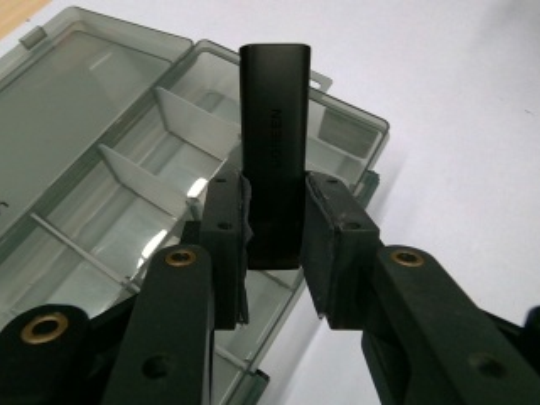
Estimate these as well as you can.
A grasp on the small black stick @ <275, 134> requires a jaw opening of about 0.017 m.
The physical length of the small black stick @ <275, 134> comes to roughly 0.065 m.
